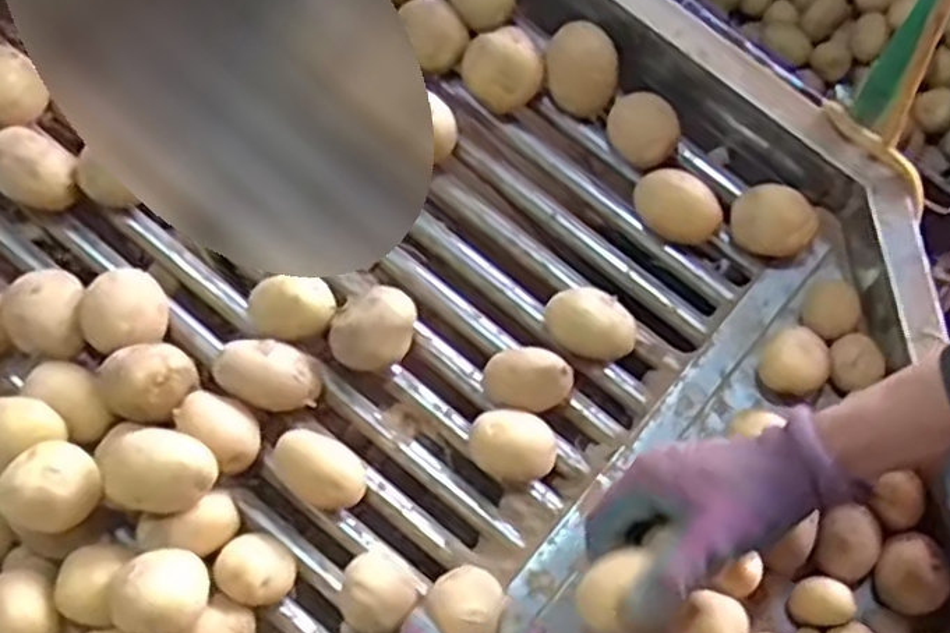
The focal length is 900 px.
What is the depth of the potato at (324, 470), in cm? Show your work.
Edge pixels: (278, 439), (360, 501)
True span ≈ 6.3 cm
Span in pixels = sqrt((360 - 278)^2 + (501 - 439)^2) = 103 px
Distance from the camera = focal length * true span / span in pixels = 900 * 6.3 / 103 = 55.0 cm
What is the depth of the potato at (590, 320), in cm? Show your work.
Edge pixels: (543, 325), (636, 325)
True span ≈ 5.9 cm
Span in pixels = 636 - 543 = 93 px
Distance from the camera = focal length * true span / span in pixels = 900 * 5.9 / 93 = 57.1 cm
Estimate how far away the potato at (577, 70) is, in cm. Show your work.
Edge pixels: (581, 20), (581, 119)
True span ≈ 6.6 cm
Span in pixels = 119 - 20 = 99 px
Distance from the camera = focal length * true span / span in pixels = 900 * 6.6 / 99 = 60.0 cm
